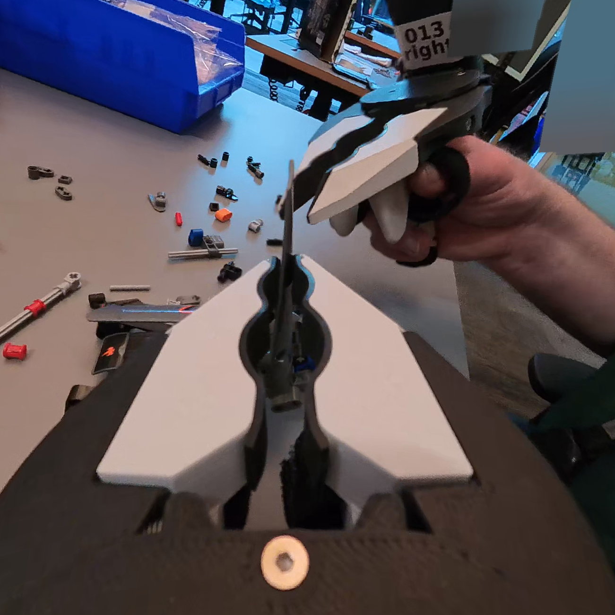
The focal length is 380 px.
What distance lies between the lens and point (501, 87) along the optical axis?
1.62m

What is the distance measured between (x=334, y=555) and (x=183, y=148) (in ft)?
1.44

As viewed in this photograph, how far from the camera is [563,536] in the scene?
2.30 inches

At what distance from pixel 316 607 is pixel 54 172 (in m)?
0.36

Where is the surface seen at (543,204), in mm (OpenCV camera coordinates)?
(155, -69, 262)

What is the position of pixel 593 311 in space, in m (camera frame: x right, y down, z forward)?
(0.212, 0.003, 0.298)

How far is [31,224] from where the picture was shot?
0.811 ft

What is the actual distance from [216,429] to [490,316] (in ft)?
6.82

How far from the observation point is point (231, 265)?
0.28 metres

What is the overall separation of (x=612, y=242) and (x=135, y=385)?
1.077ft

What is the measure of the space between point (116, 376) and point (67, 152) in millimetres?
337

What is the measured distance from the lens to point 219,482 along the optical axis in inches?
2.70

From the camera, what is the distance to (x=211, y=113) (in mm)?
521

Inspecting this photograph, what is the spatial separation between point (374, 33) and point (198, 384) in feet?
10.77

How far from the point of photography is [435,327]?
1.069 ft

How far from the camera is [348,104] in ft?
5.24

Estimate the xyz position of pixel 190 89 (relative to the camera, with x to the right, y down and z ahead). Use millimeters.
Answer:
(-127, -232, 392)

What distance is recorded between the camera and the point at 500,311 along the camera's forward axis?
200.8 cm
